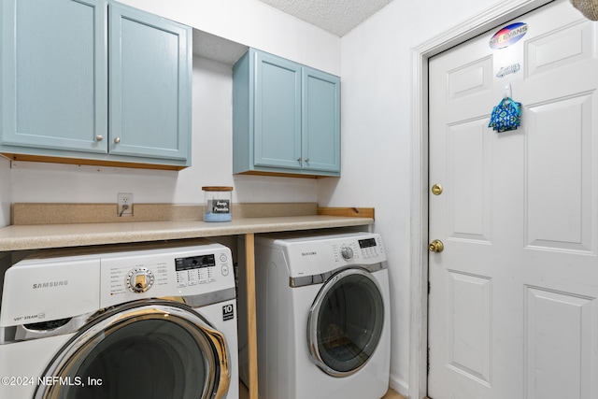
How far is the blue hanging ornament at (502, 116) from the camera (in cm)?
140.0
